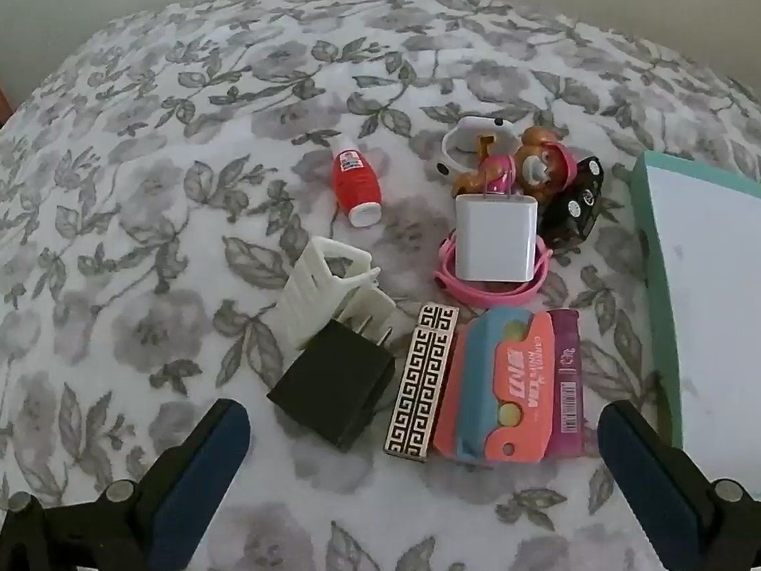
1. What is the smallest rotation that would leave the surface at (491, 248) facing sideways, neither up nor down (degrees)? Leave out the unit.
44
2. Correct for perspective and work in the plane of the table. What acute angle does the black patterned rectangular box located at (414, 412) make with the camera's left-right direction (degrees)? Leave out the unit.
74
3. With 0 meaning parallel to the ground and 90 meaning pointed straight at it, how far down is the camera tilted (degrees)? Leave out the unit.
62
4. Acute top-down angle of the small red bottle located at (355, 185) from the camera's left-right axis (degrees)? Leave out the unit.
72
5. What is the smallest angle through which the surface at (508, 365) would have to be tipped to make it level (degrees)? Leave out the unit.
3
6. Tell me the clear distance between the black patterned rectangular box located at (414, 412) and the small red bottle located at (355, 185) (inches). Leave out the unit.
3
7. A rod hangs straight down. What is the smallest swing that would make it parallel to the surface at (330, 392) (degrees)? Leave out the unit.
87
